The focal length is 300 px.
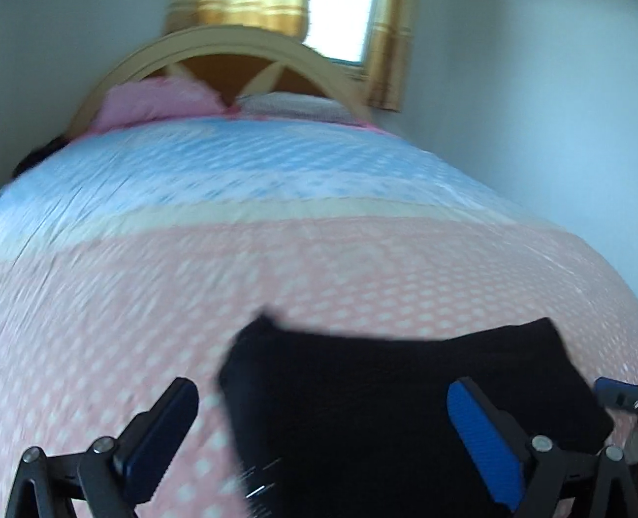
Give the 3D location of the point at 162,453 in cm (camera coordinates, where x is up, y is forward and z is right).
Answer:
(-5.5, 6.6, -4.7)

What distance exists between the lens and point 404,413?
15.6 cm

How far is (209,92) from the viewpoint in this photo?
122.4 cm

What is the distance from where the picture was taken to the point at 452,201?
2.077 ft

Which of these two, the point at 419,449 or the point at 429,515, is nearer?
the point at 429,515

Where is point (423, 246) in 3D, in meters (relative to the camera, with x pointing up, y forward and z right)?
(0.019, 0.402, 0.144)

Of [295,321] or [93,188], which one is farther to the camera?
[93,188]

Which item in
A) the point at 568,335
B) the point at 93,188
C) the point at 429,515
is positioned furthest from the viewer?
the point at 93,188

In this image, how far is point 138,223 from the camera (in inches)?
14.01

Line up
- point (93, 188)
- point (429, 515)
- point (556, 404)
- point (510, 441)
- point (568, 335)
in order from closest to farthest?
point (510, 441), point (429, 515), point (556, 404), point (568, 335), point (93, 188)

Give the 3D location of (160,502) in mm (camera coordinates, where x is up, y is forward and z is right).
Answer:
(-132, 109, -90)

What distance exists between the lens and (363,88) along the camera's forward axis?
1.76 metres

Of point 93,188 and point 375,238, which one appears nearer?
point 375,238

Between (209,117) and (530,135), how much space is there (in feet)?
5.75

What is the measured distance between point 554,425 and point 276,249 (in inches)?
12.82

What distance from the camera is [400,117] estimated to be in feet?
6.55

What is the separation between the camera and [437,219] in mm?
507

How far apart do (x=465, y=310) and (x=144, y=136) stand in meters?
1.08

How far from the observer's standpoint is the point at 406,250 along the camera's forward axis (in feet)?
1.26

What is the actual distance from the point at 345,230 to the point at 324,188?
0.537ft

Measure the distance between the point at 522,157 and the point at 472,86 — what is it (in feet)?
2.29

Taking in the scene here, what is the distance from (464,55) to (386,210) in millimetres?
2151

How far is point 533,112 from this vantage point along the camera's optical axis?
51.96 inches
